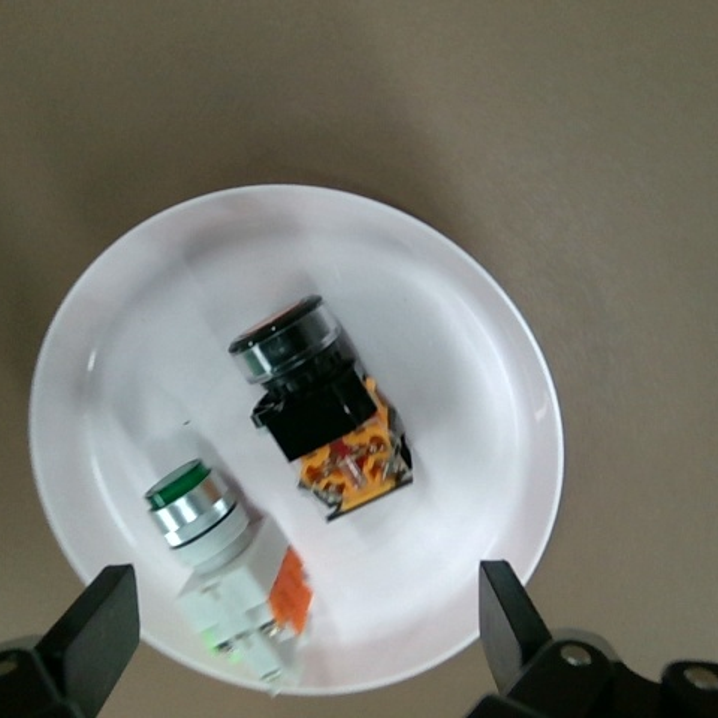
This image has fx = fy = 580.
In the tool frame, what's the up-or-down component of the offset to the small white plate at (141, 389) from the tool axis? -> up: 4.3 cm
how far left-right is the small white plate relative to the hand -> left: 6.4 cm
How far to the left or right of where the gripper is pointing is the green cap? -> left: 4.3 cm
in gripper frame, up/down to the green cap? -> up: 1.6 cm
